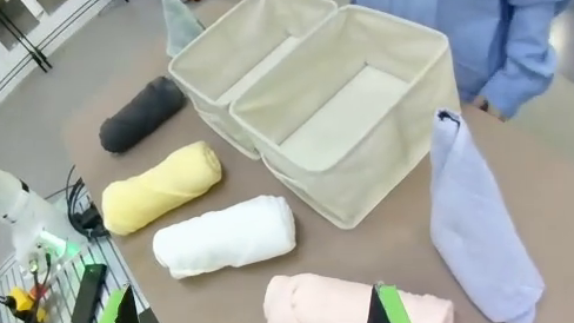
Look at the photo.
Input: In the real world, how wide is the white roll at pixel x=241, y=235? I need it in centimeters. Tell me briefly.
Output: I'd say 8.1cm.
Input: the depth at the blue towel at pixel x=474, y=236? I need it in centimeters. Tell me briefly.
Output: Looks like 42.2cm.
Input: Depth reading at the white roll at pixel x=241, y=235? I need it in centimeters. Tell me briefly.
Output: I'd estimate 58.3cm.
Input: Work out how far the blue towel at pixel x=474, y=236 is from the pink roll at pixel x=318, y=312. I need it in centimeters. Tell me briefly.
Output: That's roughly 19.7cm.
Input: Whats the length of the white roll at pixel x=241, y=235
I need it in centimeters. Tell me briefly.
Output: I'd say 20.9cm.
